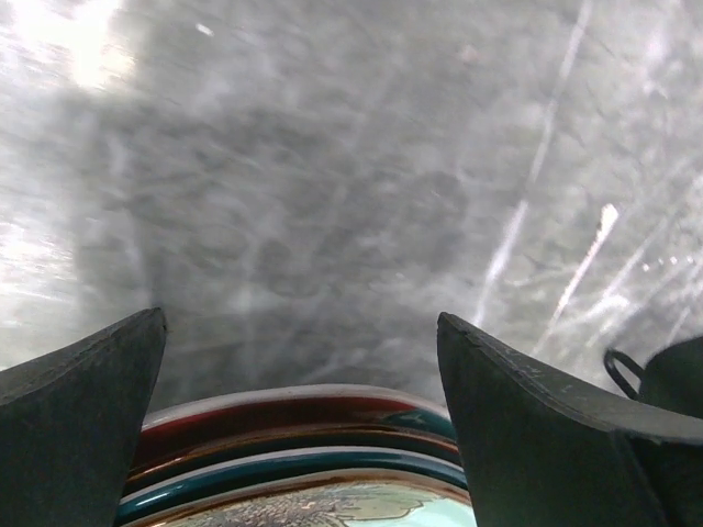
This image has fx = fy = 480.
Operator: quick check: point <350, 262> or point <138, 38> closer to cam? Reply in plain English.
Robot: Going with point <138, 38>.
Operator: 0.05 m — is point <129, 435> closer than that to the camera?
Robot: No.
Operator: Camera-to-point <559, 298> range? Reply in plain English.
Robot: Roughly 0.20 m from the viewpoint.
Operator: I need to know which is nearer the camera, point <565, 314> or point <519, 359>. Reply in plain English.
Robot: Point <519, 359> is the nearer one.
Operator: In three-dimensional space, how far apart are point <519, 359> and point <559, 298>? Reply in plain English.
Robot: It comes to 0.10 m.
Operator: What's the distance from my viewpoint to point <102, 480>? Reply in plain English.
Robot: About 0.10 m from the camera.
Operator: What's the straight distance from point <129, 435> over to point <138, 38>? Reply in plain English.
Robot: That's roughly 0.10 m.
